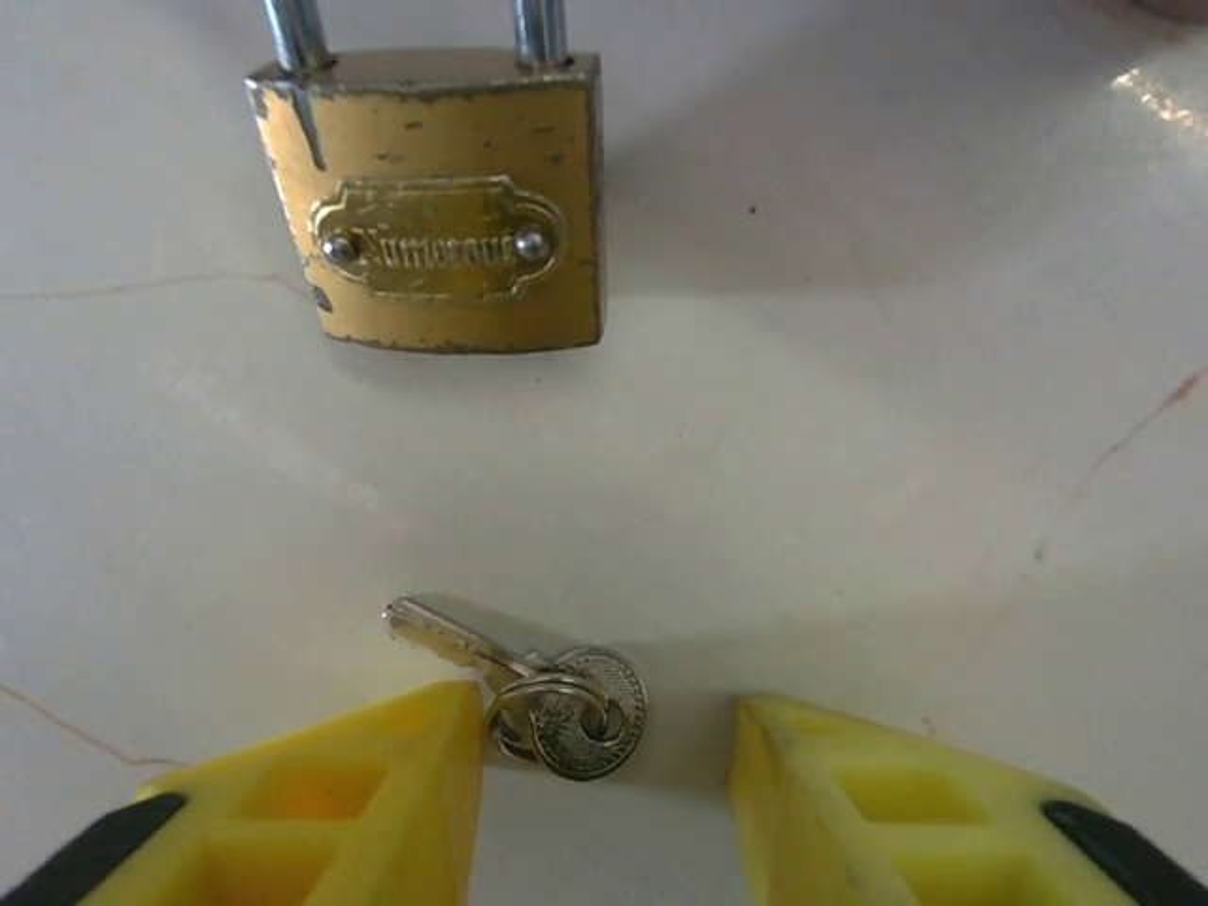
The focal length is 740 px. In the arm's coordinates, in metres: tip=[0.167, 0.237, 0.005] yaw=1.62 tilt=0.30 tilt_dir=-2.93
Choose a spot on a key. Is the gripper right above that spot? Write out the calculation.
Key: at (531, 689)
Going straight down, the gripper lands at: (611, 718)
Gap right in the picture: about -0.010 m
Gap up in the picture: about 0.005 m
Picture right, in the arm's axes = (cos(yaw), sin(yaw)) = (cos(1.62), sin(1.62)) = (-0.049, 0.999)
Picture up, in the arm's axes = (-sin(yaw), cos(yaw)) = (-0.999, -0.049)
Move = gap right * picture right + gap up * picture up = -0.010 * (-0.049, 0.999) + 0.005 * (-0.999, -0.049) = (-0.005, -0.010) m
New position = tip + move = (0.167, 0.237) + (-0.005, -0.010) = (0.162, 0.227) m
Distance to move = sqrt((-0.005)^2 + (-0.010)^2) = 0.011 m
Lined up (within 0.02 m)? 0.011 < 0.02, so yes
